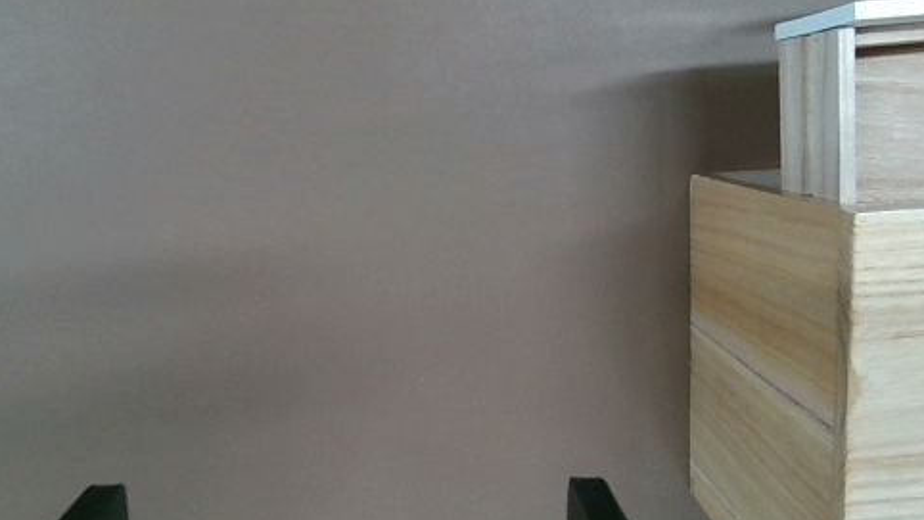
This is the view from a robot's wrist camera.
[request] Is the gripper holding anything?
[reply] No, there is nothing between the gripper's fingers.
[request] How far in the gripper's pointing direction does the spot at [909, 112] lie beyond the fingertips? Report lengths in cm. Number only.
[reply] 27.1
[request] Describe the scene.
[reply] A plain grey-brown surface fills most of the view, with soft shadows across it. A boxy piece of light wood with visible grain stands on the right, and two dark gripper fingertips show at the bottom edge.
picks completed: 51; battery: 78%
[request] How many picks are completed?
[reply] 51 picks are completed.
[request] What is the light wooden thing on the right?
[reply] A boxy piece of wooden furniture.
